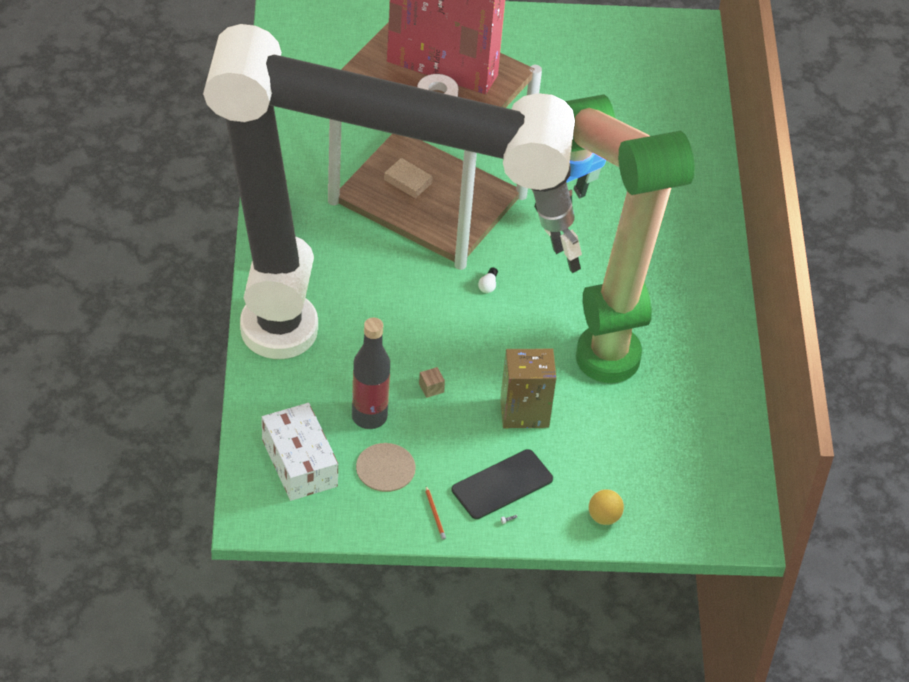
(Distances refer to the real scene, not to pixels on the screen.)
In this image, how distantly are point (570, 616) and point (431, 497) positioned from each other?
887 millimetres

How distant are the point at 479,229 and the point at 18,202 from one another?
1.474 meters

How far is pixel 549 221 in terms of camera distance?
355.0 cm

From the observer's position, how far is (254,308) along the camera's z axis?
12.285ft

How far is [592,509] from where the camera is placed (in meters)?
3.612

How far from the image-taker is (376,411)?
12.157 ft

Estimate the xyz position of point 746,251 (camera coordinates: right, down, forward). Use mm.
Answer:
(524, -160, 4049)

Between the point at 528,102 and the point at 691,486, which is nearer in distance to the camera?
the point at 528,102

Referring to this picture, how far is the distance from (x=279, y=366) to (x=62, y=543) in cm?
90.1

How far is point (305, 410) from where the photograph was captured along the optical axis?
367.7 centimetres

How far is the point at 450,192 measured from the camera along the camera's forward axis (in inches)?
160.57

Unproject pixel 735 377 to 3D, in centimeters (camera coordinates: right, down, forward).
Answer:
(47.9, 6.3, 385.7)

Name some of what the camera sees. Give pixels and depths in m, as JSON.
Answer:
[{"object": "bulb", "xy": [488, 281], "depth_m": 3.928}, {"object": "coaster", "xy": [385, 467], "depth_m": 3.686}]

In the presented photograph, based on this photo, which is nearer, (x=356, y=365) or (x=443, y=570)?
(x=356, y=365)

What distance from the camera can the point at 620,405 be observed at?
12.476 feet

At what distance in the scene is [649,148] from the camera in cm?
339.8

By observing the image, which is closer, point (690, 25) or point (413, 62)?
point (413, 62)

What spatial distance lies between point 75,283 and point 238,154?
1.514m
